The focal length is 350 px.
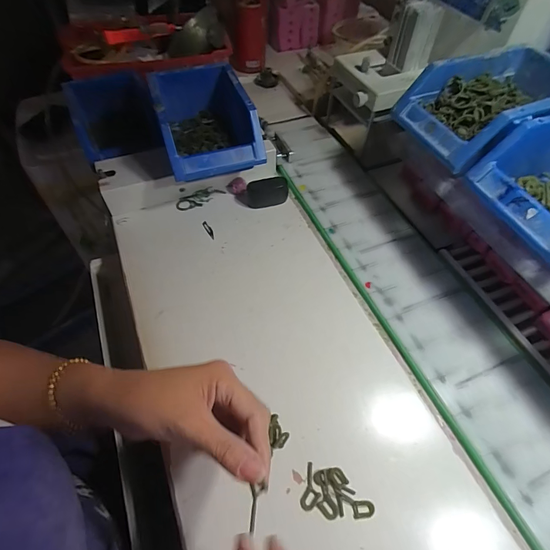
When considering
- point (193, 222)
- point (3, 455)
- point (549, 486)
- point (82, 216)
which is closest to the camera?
point (3, 455)

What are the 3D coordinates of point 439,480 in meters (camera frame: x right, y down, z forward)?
(0.346, 0.431, 0.739)

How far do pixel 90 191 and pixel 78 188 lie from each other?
0.022 m

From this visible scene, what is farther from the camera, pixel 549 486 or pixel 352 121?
pixel 352 121

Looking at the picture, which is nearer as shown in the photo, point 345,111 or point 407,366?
point 407,366

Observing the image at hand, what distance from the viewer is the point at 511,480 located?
1.016ft

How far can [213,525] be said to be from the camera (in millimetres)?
315

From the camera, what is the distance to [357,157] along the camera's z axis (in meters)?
0.583

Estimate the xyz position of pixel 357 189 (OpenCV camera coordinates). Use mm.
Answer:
(125, -130, 535)

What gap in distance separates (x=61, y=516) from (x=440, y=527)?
0.770m

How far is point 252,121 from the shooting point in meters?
0.462

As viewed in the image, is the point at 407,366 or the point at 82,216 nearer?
the point at 407,366

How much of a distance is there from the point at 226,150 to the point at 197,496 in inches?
15.28

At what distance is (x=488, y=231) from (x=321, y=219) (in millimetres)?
204

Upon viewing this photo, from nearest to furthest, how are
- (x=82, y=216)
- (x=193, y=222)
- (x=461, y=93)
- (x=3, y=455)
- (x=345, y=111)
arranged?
(x=3, y=455)
(x=461, y=93)
(x=193, y=222)
(x=345, y=111)
(x=82, y=216)

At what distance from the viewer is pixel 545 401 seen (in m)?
0.353

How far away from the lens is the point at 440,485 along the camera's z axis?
28.99 inches

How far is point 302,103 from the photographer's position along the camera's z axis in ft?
2.374

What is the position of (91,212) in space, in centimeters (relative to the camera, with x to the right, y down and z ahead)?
(-37.9, -13.0, 73.0)

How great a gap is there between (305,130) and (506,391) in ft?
1.668

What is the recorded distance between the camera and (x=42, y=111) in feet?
2.406

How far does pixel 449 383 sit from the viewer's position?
364mm

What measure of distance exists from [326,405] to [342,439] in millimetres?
83
